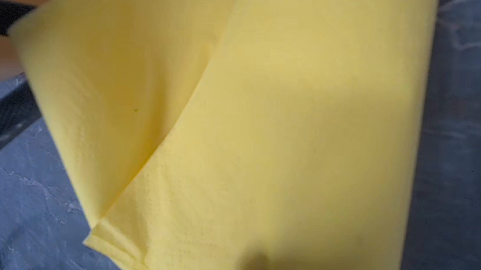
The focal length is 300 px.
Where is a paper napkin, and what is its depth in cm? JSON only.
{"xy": [299, 104], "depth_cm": 8.1}
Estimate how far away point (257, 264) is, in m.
0.093
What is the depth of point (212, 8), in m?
0.092
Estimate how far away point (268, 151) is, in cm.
8.7
